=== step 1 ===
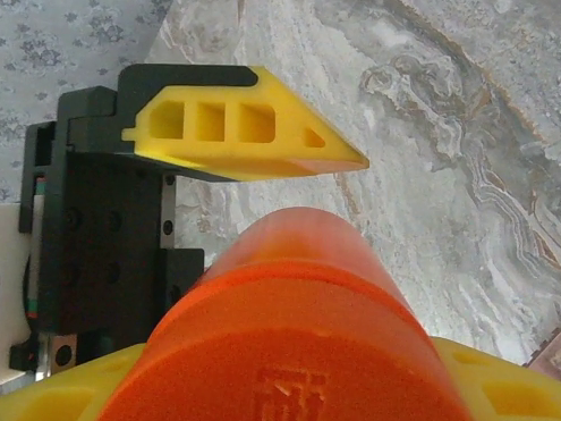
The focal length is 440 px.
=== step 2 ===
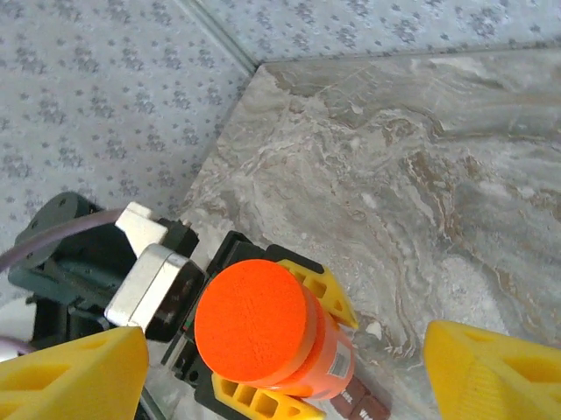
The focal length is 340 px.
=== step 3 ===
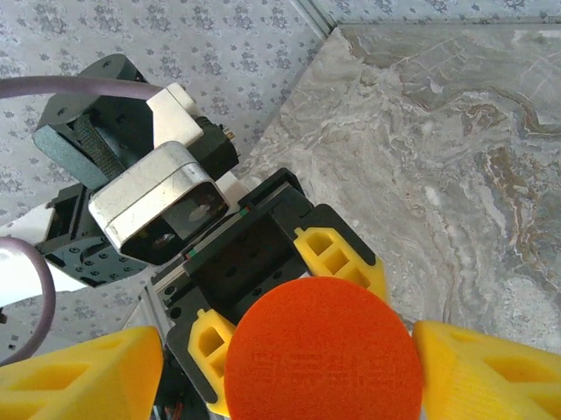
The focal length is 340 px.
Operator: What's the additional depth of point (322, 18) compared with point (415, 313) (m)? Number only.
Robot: 0.379
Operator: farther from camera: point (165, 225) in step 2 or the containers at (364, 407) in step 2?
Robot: containers at (364, 407) in step 2
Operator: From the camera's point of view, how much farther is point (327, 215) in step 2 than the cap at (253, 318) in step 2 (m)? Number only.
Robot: 0.395
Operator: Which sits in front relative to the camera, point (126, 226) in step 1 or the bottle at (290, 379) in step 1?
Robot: bottle at (290, 379) in step 1
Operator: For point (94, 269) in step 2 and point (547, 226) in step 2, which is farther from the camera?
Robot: point (547, 226) in step 2
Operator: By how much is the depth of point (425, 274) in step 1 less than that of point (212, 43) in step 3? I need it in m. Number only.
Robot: 0.392
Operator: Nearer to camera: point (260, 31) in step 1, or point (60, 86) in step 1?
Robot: point (260, 31) in step 1
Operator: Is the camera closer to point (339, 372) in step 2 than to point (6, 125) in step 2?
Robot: yes
